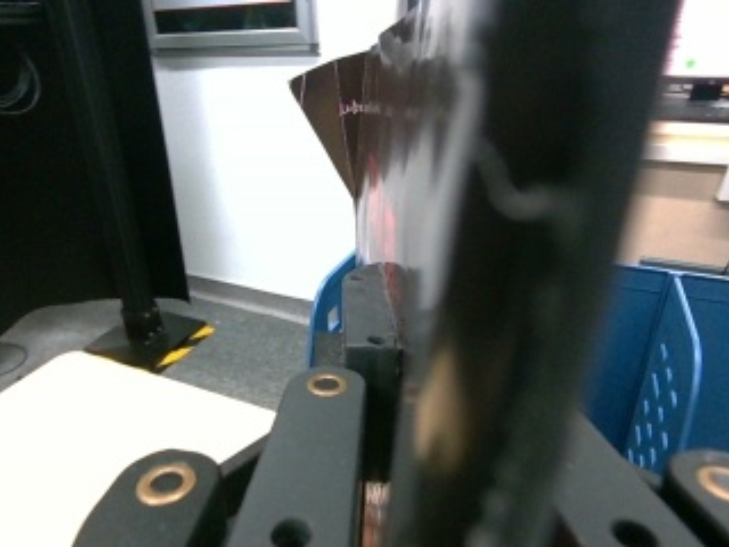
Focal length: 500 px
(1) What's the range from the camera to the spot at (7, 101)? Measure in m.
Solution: 1.30
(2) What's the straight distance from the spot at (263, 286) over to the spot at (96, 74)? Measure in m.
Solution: 0.86
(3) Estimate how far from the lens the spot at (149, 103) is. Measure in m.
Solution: 1.39
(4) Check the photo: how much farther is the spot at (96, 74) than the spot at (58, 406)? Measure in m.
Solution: 0.76
